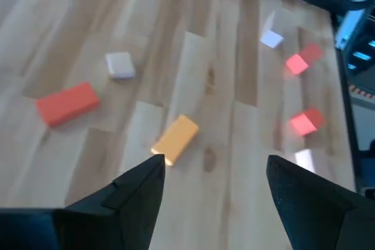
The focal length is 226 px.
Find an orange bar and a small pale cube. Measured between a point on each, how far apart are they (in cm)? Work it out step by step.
Orange bar: at (176, 137), depth ≈ 27.6 cm
Small pale cube: at (120, 65), depth ≈ 28.7 cm
Offset in the image plane ≈ 11.7 cm
Depth offset = 28.7 − 27.6 = 1.1 cm
Distance = √(offset in the image plane² + depth offset²) = √(11.7² + 1.1²) = 11.8 cm
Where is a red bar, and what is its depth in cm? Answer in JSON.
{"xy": [67, 104], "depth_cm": 25.0}
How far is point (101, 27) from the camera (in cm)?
31.1
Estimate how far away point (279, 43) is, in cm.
41.3
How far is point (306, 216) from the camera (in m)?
0.075
